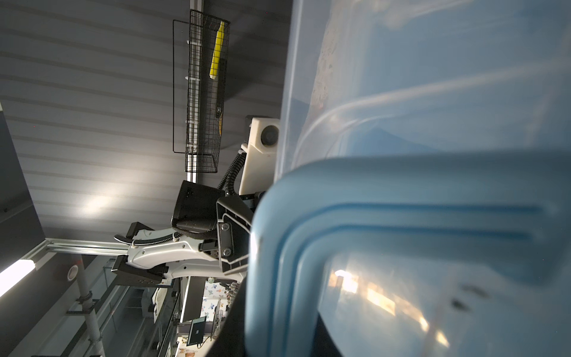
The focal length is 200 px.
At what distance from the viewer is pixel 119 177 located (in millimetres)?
717

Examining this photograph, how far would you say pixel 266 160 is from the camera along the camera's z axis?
0.215m

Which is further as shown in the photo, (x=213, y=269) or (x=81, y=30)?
(x=81, y=30)

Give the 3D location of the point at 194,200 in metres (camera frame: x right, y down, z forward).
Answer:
(-0.103, 0.032, 0.259)

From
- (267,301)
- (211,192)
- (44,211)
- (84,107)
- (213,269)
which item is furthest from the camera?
(44,211)

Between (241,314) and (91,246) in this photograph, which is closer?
(241,314)

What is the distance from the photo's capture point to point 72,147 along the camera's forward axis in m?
0.667

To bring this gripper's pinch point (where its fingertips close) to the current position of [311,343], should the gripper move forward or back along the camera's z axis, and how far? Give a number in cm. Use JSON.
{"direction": "back", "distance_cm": 3.7}

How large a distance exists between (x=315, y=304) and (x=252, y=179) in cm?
16.5

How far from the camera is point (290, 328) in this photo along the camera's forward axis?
0.061 meters

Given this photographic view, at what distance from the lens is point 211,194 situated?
0.883 feet

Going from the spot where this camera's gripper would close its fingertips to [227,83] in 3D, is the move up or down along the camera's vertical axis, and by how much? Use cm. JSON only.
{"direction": "up", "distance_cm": 32.2}

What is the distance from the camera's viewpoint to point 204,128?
2.170 feet

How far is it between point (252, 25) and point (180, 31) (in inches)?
8.14

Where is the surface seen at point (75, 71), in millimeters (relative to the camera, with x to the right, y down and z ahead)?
(-592, -284, 593)

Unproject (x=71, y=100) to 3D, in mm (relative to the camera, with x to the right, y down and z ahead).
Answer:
(-627, -213, 618)

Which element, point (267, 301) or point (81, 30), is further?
point (81, 30)

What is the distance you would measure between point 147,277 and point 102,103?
1.785 feet

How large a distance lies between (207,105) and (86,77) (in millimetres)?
358

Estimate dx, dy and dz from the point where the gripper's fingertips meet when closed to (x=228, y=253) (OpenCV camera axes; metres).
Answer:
(-0.042, 0.018, 0.089)

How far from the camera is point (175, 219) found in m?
0.252

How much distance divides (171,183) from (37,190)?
457 mm

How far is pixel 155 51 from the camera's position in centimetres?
59.4

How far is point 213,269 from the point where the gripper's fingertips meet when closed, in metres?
0.423

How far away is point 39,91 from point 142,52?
1.104ft

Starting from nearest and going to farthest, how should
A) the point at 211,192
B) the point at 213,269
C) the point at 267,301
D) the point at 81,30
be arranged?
the point at 267,301
the point at 211,192
the point at 213,269
the point at 81,30

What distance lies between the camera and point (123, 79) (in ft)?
2.007
